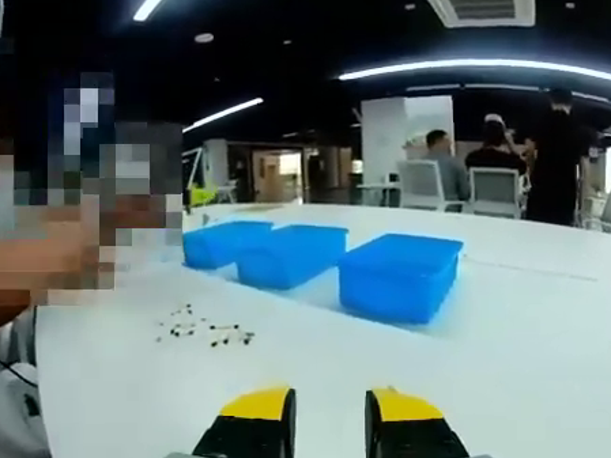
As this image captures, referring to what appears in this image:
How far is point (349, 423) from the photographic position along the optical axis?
0.15 meters

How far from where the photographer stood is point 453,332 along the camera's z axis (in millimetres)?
238

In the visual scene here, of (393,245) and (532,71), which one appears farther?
(532,71)

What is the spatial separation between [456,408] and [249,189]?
187.33 inches

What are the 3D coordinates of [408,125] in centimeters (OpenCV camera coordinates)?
(150.6, -158.0, 390.6)

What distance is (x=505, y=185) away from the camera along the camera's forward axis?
6.395 feet

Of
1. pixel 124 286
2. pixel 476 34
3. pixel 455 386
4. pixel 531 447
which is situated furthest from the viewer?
pixel 476 34

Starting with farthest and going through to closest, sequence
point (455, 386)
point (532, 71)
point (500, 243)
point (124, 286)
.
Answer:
point (532, 71), point (500, 243), point (124, 286), point (455, 386)

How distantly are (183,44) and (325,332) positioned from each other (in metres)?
3.65

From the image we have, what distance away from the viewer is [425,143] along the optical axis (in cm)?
368.9

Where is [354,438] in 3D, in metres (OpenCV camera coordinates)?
(0.027, 0.124, 0.136)

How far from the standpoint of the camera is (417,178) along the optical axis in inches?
90.95

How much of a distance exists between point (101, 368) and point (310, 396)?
0.668 feet

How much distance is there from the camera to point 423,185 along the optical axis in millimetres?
2285

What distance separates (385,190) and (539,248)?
13.473 ft

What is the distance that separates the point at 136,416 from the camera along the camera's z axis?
14.9cm

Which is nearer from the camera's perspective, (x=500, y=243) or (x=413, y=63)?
(x=500, y=243)

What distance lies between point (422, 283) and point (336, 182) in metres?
4.61

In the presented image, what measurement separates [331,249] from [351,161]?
453.9 cm

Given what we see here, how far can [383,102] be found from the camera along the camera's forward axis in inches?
185.47

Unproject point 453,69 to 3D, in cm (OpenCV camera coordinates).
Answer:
(219.5, -253.5, 350.6)

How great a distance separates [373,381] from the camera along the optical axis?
188mm

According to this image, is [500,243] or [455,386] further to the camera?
[500,243]
